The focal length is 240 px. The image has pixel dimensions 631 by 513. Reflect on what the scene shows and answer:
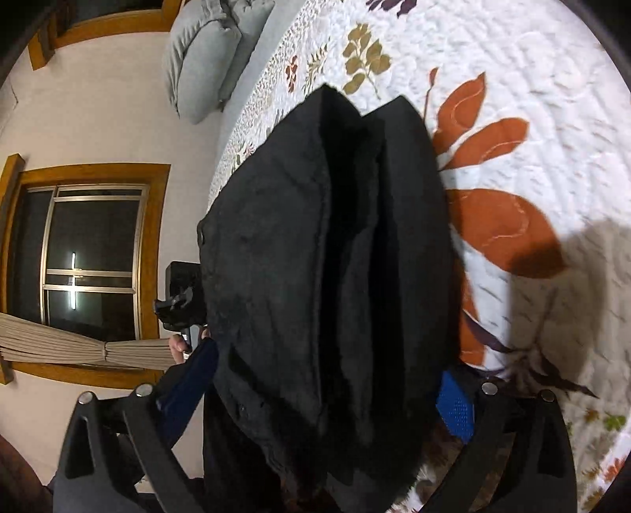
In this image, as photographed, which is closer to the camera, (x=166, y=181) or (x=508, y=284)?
(x=508, y=284)

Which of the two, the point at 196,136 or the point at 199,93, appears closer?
the point at 199,93

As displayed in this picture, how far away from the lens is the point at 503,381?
0.075 metres

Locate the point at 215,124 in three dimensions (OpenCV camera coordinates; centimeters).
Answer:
(-86.6, -125.6, 171.8)

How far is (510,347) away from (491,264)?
38 millimetres

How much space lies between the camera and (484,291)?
0.297 ft

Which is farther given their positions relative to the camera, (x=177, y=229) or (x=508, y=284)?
(x=177, y=229)

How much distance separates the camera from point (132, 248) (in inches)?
55.21

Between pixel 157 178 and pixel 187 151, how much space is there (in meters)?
0.327

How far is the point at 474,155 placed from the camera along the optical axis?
9.1 cm

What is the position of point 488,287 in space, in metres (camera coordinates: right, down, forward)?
(0.079, 0.009, 0.089)

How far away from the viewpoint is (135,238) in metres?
1.403

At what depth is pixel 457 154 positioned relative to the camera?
0.100 meters

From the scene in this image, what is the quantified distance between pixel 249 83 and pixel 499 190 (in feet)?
3.131

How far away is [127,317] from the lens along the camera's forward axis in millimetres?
1344

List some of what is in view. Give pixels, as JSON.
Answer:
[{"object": "curtain", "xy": [72, 343]}, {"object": "pants", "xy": [327, 257]}]

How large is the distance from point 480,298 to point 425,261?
0.109 ft

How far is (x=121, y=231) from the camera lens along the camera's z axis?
1.363 m
